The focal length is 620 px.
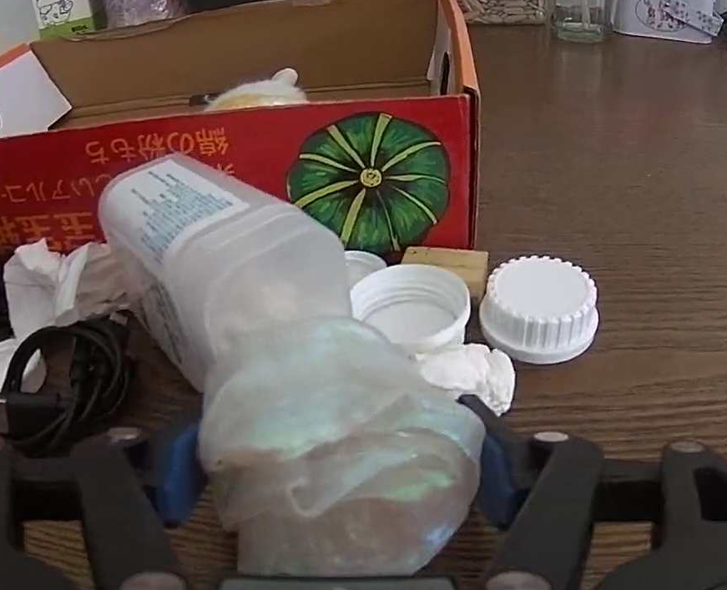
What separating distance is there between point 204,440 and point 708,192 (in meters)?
0.274

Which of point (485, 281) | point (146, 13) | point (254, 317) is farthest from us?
point (146, 13)

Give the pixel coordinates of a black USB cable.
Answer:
(71, 367)

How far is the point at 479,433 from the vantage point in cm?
11.2

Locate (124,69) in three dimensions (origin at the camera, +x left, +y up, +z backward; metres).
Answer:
(0.180, 0.169, -0.423)

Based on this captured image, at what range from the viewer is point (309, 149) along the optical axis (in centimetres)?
21.2

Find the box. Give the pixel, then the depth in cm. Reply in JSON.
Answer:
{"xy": [73, 174], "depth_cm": 22.4}

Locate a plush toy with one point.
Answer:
(254, 92)

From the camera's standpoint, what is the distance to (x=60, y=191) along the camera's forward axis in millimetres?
230

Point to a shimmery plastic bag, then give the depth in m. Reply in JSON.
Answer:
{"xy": [338, 409], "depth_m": 0.110}

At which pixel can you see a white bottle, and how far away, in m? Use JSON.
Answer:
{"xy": [213, 242], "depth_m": 0.139}

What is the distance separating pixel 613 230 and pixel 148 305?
0.630 ft

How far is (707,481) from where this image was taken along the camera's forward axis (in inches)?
3.14

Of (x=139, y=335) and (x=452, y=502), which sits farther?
(x=139, y=335)

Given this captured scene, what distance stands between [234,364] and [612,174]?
244 mm

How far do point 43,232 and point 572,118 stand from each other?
30.5 cm

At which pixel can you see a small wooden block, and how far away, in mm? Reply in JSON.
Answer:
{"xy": [442, 263], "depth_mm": 225}

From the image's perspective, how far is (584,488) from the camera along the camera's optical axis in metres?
0.080

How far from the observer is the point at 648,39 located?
0.513 meters

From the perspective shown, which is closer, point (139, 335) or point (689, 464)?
point (689, 464)

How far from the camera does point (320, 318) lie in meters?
0.131

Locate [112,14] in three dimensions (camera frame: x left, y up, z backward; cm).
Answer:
(28.1, 31.3, -60.6)

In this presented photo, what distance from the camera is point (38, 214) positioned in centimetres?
23.8
